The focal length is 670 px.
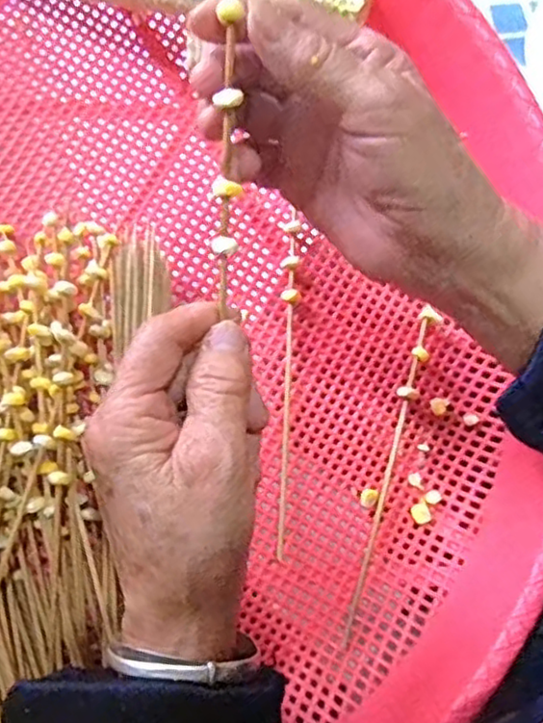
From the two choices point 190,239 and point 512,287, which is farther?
point 190,239

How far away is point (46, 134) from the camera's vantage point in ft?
1.19

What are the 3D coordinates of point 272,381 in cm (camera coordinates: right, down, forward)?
(0.1, 1.1, 35.8)

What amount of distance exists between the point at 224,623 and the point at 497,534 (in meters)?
0.17

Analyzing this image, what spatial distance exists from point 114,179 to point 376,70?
17.9cm

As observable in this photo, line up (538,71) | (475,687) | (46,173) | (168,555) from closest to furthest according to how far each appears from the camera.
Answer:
(168,555) → (475,687) → (46,173) → (538,71)

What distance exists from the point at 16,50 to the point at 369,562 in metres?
0.34

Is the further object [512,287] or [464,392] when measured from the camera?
[464,392]

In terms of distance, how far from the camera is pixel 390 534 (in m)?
0.36

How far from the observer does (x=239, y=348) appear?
0.24 meters

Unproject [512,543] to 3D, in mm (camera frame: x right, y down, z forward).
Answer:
(115, 87, 324)

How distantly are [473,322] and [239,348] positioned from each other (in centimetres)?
10.1

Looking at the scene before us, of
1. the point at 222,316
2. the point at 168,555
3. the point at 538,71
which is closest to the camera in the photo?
the point at 168,555

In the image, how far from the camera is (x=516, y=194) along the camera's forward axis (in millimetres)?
352

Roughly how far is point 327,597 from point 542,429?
0.461 feet

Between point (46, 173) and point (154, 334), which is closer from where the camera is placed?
point (154, 334)

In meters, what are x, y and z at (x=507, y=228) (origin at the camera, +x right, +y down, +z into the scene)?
(0.088, -0.049, 0.256)

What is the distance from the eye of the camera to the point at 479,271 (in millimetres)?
261

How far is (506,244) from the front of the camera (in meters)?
0.26

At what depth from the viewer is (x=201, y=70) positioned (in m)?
0.24

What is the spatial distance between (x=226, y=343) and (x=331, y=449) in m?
0.14

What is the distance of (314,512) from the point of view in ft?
1.15

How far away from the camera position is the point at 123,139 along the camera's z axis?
37.1cm
